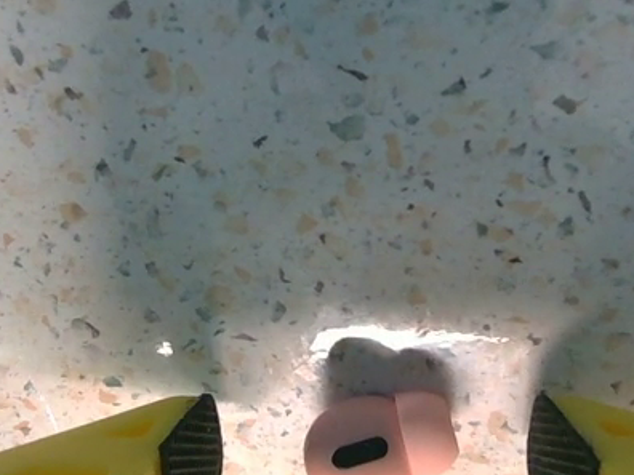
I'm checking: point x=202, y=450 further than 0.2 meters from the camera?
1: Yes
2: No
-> 2: No
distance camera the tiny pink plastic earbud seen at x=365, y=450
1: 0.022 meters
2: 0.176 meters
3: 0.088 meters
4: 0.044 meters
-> 3: 0.088 meters
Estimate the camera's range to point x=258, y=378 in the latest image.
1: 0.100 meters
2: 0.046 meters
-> 1: 0.100 meters
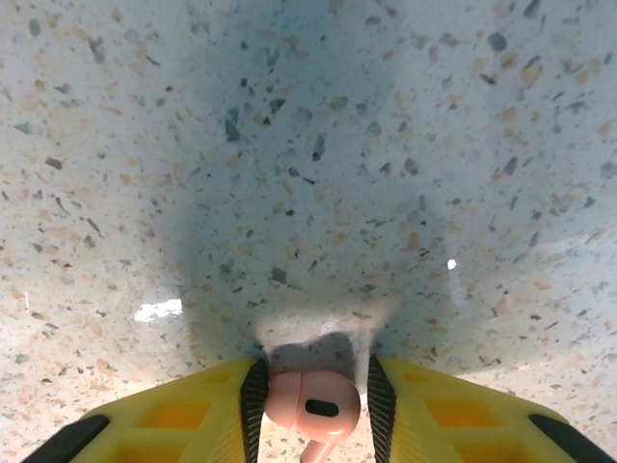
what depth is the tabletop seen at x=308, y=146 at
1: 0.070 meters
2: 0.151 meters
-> 1: 0.070 meters
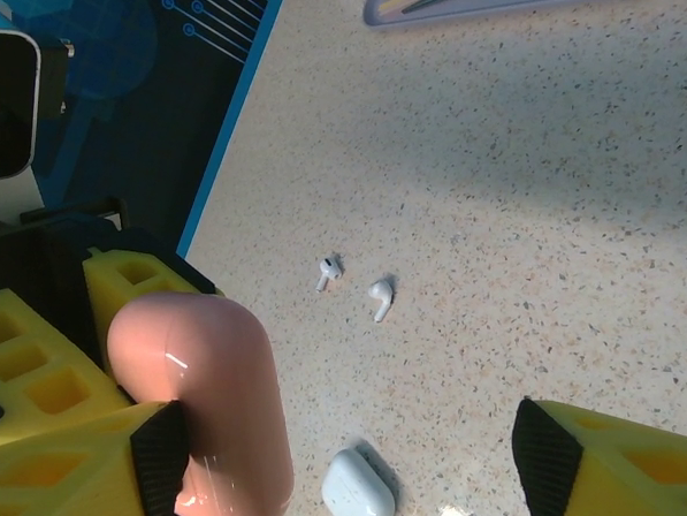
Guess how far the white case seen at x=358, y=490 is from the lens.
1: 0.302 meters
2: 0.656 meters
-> 1: 0.302 meters
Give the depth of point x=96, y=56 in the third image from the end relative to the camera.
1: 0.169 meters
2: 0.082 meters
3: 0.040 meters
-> 2: 0.082 meters
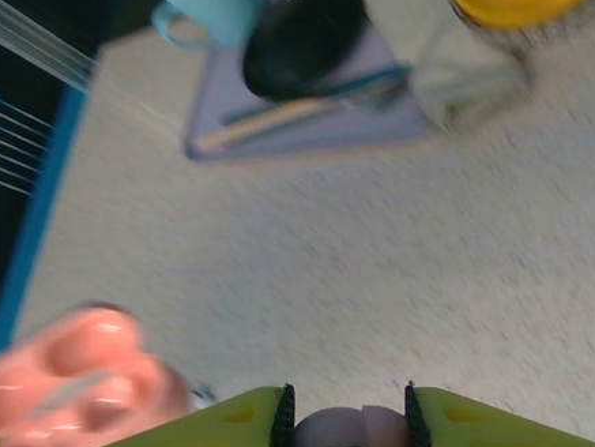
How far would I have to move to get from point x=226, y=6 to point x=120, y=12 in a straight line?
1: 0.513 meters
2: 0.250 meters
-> 2: 0.250 meters
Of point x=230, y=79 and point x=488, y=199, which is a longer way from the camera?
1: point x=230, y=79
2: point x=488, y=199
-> 1: point x=230, y=79
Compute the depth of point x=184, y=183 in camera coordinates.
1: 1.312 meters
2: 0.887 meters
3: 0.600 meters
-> 3: 0.600 meters
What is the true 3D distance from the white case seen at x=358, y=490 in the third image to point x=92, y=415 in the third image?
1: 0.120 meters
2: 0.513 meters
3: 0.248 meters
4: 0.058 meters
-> 3: 0.248 meters
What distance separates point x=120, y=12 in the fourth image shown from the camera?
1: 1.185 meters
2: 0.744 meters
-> 2: 0.744 meters
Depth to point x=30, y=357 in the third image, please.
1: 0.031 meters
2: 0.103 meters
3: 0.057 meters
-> 2: 0.103 meters
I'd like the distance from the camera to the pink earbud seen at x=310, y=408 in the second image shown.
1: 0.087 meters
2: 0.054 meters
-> 1: 0.087 meters
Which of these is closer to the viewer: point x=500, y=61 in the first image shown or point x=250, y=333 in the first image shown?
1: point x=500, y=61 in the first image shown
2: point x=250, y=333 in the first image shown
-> 1: point x=500, y=61 in the first image shown
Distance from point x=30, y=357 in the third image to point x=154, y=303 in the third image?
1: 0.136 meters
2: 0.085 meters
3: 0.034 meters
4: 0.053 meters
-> 3: 0.034 meters
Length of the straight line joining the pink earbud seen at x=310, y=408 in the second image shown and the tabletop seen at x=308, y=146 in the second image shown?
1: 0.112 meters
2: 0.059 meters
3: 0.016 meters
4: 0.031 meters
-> 2: 0.059 meters
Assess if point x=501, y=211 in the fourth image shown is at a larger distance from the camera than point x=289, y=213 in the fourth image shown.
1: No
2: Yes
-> 1: No
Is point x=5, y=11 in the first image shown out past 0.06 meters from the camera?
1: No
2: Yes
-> 2: Yes
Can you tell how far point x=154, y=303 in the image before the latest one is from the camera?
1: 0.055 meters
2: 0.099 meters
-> 2: 0.099 meters
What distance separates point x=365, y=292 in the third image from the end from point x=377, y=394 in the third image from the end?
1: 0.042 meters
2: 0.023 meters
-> 2: 0.023 meters
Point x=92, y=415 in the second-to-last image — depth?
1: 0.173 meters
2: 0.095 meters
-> 2: 0.095 meters
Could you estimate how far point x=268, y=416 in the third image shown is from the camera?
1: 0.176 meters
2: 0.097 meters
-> 2: 0.097 meters
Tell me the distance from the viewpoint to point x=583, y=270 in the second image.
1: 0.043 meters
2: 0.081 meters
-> 2: 0.081 meters
